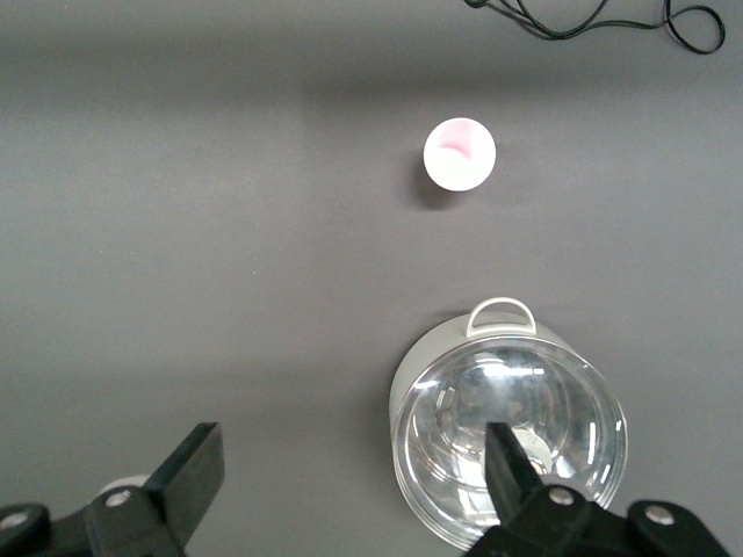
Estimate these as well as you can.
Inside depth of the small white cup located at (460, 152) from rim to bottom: 75 millimeters
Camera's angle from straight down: 6 degrees
